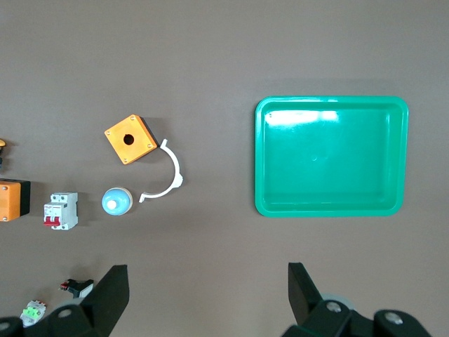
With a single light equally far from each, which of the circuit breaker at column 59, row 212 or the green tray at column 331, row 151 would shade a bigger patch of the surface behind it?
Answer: The green tray
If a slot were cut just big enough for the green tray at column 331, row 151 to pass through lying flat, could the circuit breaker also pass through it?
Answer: Yes
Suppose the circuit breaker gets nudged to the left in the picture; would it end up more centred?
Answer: No
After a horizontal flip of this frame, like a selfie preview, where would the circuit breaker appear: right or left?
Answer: Right
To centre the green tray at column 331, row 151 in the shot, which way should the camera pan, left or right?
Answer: Right
